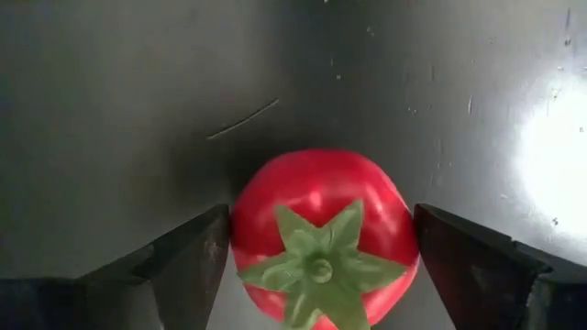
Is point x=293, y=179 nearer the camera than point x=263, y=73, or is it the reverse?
point x=293, y=179
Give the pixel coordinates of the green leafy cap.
x=320, y=239
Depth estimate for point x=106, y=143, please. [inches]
5.1 in
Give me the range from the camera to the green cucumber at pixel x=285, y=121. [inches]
There isn't a green cucumber in this view.
